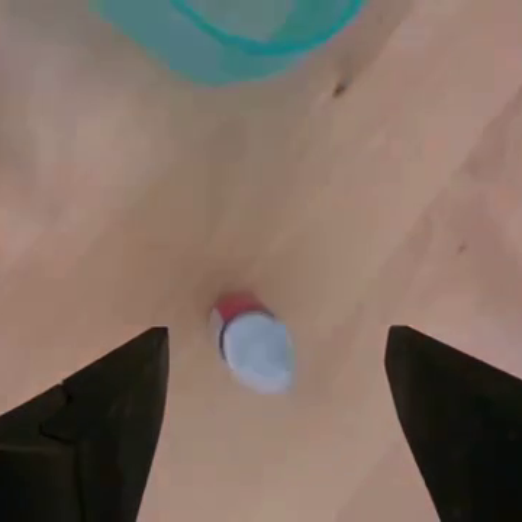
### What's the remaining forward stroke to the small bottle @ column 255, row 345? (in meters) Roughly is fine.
0.02

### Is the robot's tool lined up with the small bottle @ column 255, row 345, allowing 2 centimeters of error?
yep

